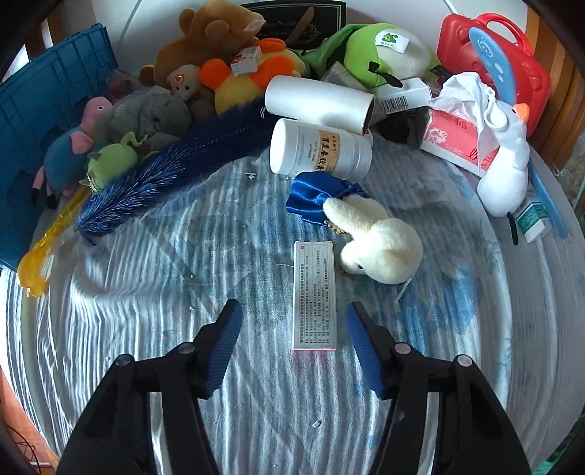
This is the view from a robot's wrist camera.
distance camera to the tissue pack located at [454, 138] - 18 cm.
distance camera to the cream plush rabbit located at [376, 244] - 12 cm.
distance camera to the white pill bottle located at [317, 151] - 15 cm.
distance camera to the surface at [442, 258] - 16 cm.
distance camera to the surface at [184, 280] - 16 cm.
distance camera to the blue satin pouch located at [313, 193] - 15 cm.
